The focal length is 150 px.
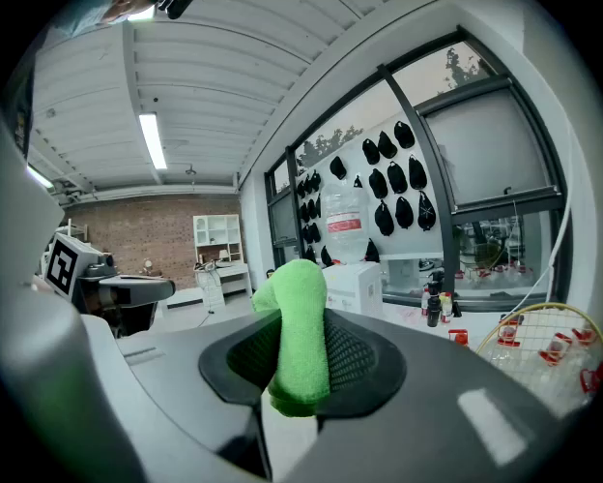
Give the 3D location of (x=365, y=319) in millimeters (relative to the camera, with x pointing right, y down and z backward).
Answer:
(40, 49, -81)

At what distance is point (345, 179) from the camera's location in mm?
1446

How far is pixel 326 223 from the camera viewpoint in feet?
2.848

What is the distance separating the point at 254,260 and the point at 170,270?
1.991 metres

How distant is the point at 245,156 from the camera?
2.646 meters

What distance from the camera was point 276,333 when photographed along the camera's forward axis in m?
0.091

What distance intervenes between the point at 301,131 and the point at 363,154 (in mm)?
1151

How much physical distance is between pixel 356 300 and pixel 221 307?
9.156 ft

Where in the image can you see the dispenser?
(358,282)

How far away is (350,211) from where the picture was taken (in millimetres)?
777

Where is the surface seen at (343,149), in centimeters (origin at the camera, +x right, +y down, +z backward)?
(45.8, -100.1, -140.1)

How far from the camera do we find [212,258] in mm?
3036

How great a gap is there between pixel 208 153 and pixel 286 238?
2.204 meters

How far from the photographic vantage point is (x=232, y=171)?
310.9 centimetres

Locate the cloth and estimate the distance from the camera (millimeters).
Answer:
(300,333), 89 millimeters

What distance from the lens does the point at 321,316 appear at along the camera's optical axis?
95mm

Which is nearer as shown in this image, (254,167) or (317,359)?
(317,359)

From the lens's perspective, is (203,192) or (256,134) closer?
(256,134)

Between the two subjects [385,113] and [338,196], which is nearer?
[338,196]
